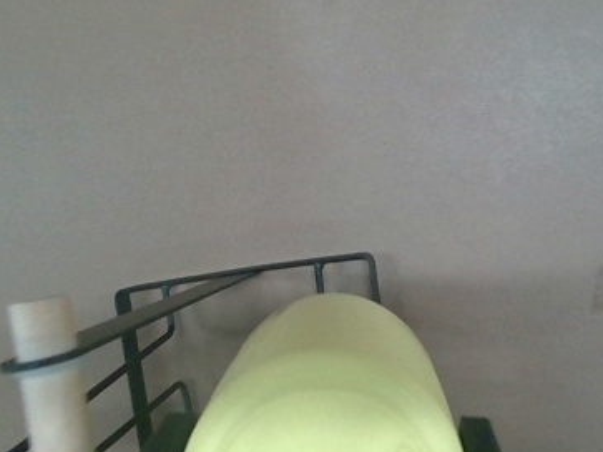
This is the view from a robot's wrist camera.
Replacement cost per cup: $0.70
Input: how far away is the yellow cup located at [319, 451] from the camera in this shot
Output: Depth: 4.7 inches.
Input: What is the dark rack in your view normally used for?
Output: It is normally used for holding or drying items such as dishes and cups.
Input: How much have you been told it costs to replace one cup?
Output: It costs $0.70 to replace one cup.
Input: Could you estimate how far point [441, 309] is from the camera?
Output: It's 12.2 inches away.
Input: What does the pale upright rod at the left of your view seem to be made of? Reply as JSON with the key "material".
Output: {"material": "wood"}
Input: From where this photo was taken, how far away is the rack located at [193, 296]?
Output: Roughly 12.6 inches from the viewpoint.
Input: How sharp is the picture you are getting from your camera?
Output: Slightly soft and grainy
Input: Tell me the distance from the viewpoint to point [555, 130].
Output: Around 11.6 inches.
